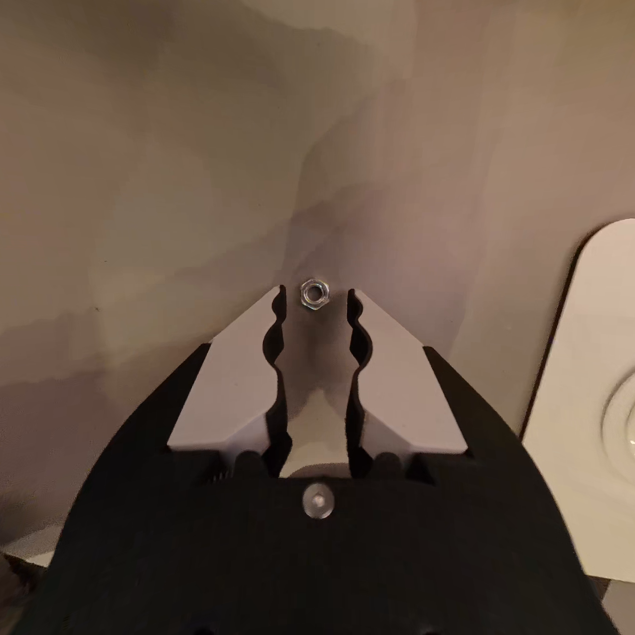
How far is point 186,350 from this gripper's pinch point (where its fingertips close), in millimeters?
89

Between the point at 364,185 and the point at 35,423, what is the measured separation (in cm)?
24.9

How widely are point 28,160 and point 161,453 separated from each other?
194mm

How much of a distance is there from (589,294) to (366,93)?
0.574 feet

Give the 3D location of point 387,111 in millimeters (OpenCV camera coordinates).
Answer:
(39, -116, 149)

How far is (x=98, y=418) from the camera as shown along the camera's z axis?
16.7 cm

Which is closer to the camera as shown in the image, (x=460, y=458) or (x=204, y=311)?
(x=460, y=458)

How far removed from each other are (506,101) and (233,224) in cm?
16.9

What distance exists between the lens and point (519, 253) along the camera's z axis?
15.9 centimetres

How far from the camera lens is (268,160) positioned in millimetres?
152

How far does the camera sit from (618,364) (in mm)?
163

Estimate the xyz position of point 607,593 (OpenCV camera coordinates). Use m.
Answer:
(0.203, 0.193, 0.187)

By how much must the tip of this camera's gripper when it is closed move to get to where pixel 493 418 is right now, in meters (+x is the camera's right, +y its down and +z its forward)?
(0.045, 0.041, -0.083)

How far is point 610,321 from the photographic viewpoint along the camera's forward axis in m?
0.16

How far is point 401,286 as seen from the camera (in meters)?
0.16

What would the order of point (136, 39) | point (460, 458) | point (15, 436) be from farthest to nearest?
1. point (15, 436)
2. point (136, 39)
3. point (460, 458)

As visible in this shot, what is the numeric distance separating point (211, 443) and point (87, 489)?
2.4 centimetres

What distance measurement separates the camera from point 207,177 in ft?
0.50

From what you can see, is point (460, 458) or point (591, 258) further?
point (591, 258)

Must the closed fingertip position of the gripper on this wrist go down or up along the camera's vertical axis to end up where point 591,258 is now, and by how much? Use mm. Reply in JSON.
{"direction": "up", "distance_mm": 20}

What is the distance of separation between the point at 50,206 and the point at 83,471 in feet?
0.54

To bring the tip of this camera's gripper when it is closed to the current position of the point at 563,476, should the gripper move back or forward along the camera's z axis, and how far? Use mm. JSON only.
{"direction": "forward", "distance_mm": 19}

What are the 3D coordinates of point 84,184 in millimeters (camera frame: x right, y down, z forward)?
(-132, -75, 151)

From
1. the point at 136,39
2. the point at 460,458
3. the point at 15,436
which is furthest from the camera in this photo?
the point at 15,436

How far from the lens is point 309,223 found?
15.6cm

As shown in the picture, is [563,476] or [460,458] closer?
[460,458]

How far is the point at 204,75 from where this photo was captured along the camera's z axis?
14.6 centimetres
